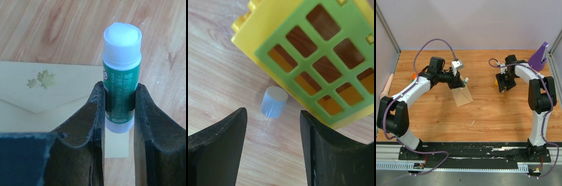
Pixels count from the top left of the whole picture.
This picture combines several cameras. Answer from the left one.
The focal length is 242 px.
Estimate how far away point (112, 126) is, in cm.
14.7
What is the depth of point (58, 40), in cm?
30.1
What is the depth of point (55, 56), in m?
0.297
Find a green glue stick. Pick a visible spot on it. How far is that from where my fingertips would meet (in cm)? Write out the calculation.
Where the fingertips would meet: at (122, 89), depth ~ 14.9 cm
Green glue stick: at (122, 72), depth ~ 11.7 cm
Ahead = object depth - fingertip depth = 11.7 - 14.9 = -3.2 cm
Right of the fingertips ~ 0.1 cm
Down from the fingertips ~ -1.2 cm
Distance = sqrt(ahead**2 + right**2 + down**2) = sqrt((-3.2)**2 + 0.1**2 + (-1.2)**2) = 3.4 cm
